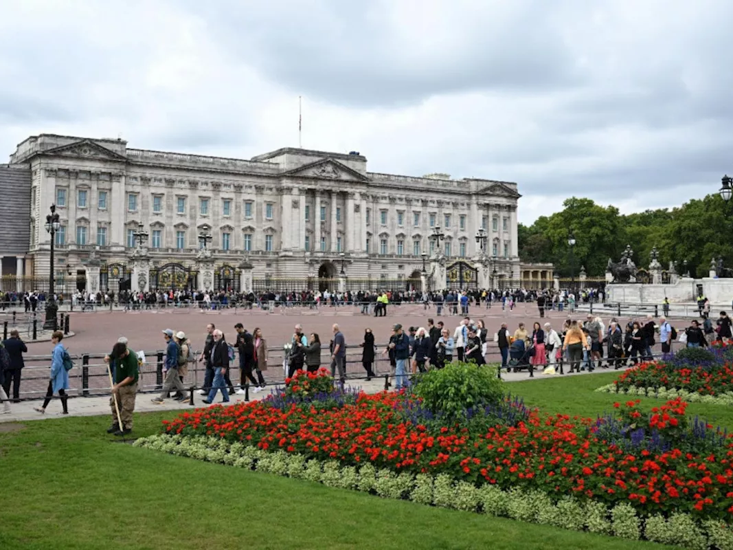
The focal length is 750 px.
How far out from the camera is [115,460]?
10573mm

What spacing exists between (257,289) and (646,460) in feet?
189

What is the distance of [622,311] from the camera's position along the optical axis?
142 ft

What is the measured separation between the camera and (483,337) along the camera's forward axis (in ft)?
68.1

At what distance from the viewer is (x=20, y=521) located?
310 inches

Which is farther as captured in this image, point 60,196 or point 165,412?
point 60,196

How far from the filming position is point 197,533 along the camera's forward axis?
24.9 ft

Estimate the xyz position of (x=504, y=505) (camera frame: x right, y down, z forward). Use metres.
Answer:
(1.54, 2.57, 8.36)

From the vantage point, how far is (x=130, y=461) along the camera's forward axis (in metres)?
10.5

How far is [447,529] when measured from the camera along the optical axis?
774cm

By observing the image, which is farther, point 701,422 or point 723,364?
point 723,364

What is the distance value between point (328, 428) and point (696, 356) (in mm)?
10360

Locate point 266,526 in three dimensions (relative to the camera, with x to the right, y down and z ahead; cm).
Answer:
(-104, 260, 778)

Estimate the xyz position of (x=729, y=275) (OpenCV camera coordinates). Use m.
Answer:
(32.28, 0.03, 66.50)

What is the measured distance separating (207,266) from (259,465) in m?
48.7

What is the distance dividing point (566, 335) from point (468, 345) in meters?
3.33

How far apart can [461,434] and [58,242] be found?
233 feet

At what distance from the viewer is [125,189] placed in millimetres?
77995

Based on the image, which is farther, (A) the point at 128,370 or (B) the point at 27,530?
(A) the point at 128,370

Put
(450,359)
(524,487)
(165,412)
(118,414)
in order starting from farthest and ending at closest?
(450,359) > (165,412) > (118,414) > (524,487)

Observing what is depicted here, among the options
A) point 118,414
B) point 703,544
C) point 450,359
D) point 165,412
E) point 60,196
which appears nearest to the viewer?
point 703,544

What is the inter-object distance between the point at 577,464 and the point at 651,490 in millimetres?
917

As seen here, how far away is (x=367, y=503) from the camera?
28.4 ft
